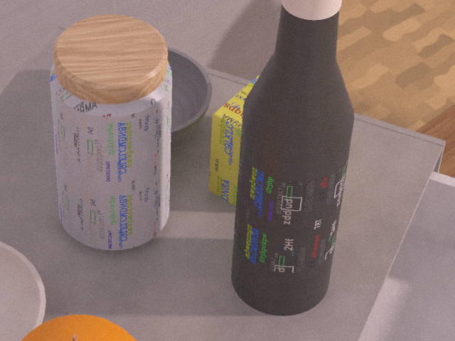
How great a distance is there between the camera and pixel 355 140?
91.4cm

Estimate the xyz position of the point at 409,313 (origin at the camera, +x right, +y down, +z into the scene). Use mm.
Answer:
(123, 97, 916)

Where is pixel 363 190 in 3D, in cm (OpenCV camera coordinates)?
(8.8, 1.3, 88.2)

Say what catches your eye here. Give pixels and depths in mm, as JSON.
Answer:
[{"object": "jar", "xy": [111, 131], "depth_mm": 756}]

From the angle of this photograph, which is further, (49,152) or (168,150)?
(49,152)

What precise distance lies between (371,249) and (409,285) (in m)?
0.099

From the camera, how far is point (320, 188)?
0.733 m

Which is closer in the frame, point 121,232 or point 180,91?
point 121,232

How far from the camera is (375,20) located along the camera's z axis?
3.171m

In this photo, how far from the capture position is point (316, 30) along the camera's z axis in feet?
2.198

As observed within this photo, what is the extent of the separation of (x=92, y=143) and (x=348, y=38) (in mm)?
2402

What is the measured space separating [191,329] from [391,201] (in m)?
0.167

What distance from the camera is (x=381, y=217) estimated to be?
86.6 cm

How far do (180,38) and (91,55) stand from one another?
2.634 feet

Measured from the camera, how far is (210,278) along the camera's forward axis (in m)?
0.824

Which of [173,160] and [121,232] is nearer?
[121,232]

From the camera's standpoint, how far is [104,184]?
0.787 meters

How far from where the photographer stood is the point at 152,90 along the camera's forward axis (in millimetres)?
753
